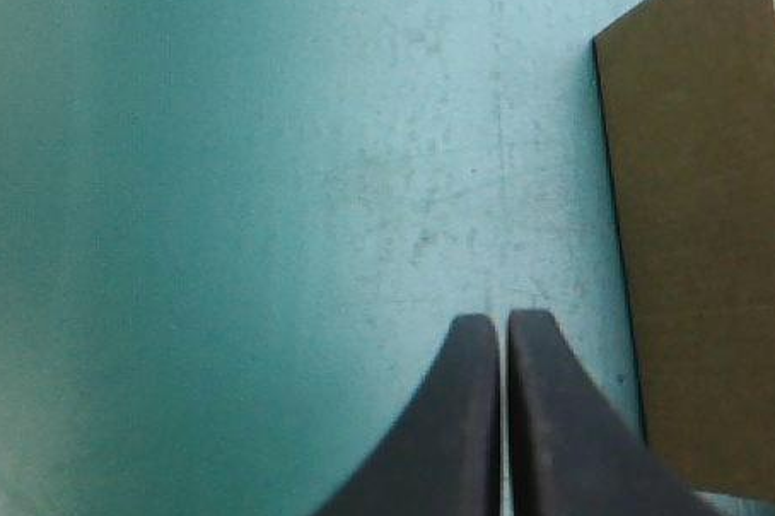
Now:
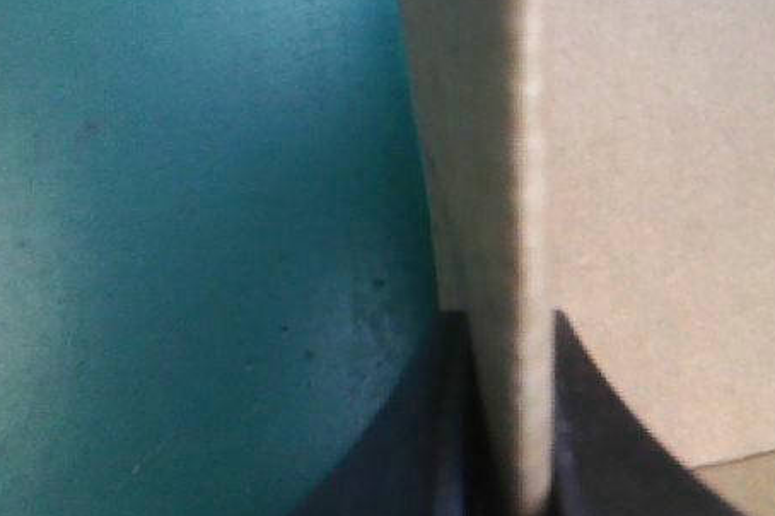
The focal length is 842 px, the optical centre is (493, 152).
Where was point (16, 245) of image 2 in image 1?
[397, 312]
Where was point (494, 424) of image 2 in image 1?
on the gripper
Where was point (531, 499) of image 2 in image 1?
moved
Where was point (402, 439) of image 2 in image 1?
on the gripper
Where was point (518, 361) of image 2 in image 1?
moved
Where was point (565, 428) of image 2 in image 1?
on the gripper
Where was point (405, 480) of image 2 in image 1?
on the gripper
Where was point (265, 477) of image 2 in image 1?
out of view
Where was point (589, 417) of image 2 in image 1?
on the gripper
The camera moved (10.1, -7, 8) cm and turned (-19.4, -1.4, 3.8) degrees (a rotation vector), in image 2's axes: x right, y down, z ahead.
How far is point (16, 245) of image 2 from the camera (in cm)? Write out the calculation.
Match in image 1: (397, 312)
Lens distortion: small
Without the rotation = (397, 312) rotated by (19.4, 1.4, -3.8) degrees = (420, 30)
Parallax in x = 420 - 16 = 404 px
Pixels from centre = 420 - 493 = -73 px
Depth = (focal length · move right - pixels from centre · move ahead) / parallax = (842 · 10.1 - (-73) · 8) / 404 = (8504.2 - (-584)) / 404 = 9088.2 / 404 = 22.5 cm
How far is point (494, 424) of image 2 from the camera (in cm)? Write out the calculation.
Match in image 1: it moves with the camera, so can't triangulate
Estimated depth ≈ 9.6 cm
